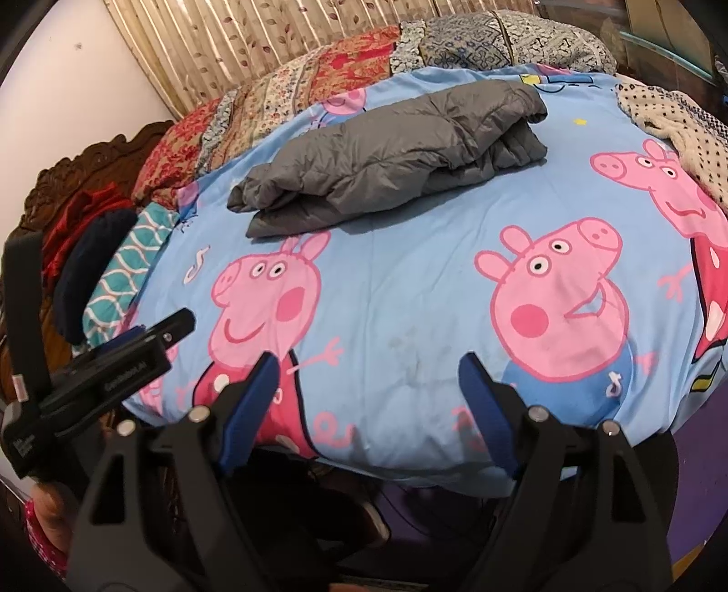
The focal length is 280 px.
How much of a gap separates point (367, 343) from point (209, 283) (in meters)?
0.342

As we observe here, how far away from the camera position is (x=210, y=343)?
338 millimetres

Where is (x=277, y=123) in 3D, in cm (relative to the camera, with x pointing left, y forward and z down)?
(24.7, 64.5, -45.0)

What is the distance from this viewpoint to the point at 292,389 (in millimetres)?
251

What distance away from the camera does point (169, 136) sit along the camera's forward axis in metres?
0.759

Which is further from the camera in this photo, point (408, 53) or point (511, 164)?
point (408, 53)

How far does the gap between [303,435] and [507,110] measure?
1.322 ft

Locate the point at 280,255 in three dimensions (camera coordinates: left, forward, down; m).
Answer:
(0.127, 0.395, -0.048)

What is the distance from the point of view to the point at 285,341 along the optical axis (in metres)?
0.296

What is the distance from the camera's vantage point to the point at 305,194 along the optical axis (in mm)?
385

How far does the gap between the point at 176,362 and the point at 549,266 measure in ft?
1.605

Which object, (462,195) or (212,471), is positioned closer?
(212,471)

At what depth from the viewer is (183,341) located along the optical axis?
1.197 feet

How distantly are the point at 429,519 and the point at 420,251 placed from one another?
2.146ft

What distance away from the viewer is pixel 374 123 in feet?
1.085

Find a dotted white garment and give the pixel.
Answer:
(678,125)

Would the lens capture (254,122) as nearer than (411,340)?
No

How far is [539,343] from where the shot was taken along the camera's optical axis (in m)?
0.185
